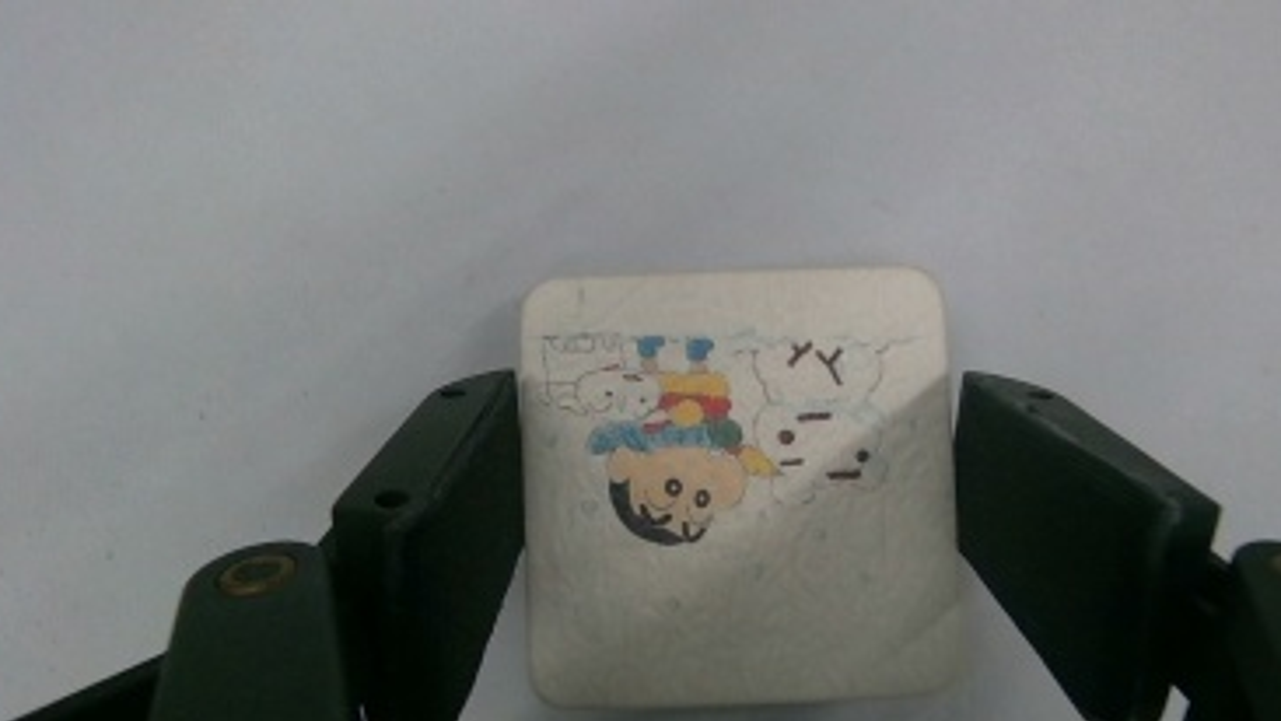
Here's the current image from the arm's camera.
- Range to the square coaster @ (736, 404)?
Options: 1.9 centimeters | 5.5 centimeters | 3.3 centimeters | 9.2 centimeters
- 9.2 centimeters
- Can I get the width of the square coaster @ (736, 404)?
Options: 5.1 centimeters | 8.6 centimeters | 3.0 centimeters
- 5.1 centimeters
